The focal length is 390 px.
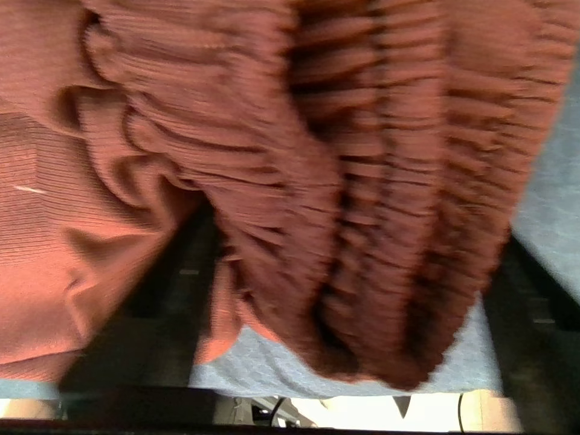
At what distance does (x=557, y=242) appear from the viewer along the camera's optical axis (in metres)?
0.120

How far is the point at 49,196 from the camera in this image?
11.0 cm

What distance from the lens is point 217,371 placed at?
7.85 inches

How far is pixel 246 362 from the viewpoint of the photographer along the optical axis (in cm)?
18.9

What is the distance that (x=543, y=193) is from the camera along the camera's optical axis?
0.111 meters

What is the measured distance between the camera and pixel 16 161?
0.108m

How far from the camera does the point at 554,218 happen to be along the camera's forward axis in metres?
0.115

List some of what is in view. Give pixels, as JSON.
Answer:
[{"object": "gathered waistband", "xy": [380, 181]}]

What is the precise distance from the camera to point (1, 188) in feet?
0.364

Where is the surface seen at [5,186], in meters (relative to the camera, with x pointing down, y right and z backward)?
(-0.008, -0.078, -0.111)
